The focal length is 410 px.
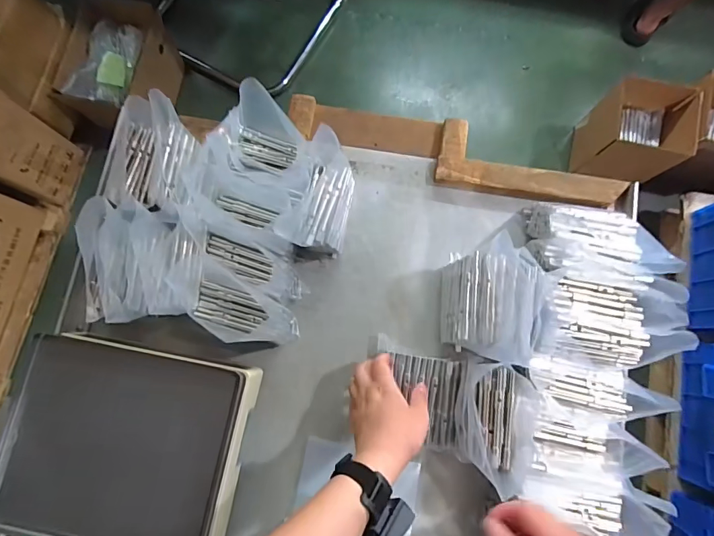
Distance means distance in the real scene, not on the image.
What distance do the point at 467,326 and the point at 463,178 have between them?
234mm

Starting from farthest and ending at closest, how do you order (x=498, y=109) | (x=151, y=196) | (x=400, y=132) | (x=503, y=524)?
(x=498, y=109)
(x=400, y=132)
(x=151, y=196)
(x=503, y=524)

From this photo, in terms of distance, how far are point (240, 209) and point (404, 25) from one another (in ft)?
3.815

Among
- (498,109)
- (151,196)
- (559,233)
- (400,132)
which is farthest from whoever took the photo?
(498,109)

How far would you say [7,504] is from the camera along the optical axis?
48.3 cm

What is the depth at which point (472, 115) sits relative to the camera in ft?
4.416

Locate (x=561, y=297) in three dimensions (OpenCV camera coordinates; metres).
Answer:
(0.260, 0.038, 0.521)

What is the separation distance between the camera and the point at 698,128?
102.3 cm

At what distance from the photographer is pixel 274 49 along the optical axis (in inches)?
53.83

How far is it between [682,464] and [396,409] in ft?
3.184

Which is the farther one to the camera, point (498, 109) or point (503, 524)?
point (498, 109)

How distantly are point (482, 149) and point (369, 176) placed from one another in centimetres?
81.5

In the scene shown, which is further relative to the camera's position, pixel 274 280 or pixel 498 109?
pixel 498 109

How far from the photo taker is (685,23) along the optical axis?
1.395 m

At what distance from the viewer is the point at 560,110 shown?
1318 mm

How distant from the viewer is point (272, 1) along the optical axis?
1446 mm

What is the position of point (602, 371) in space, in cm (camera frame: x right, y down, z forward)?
(30.4, 12.8, 50.8)

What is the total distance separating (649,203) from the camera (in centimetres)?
132.0

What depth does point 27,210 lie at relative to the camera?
1153 millimetres

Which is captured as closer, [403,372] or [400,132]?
[403,372]

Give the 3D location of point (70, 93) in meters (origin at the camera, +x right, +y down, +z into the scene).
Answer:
(-0.796, -0.486, 1.157)

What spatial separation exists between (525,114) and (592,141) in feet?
0.825

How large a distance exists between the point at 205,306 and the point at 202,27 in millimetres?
1508
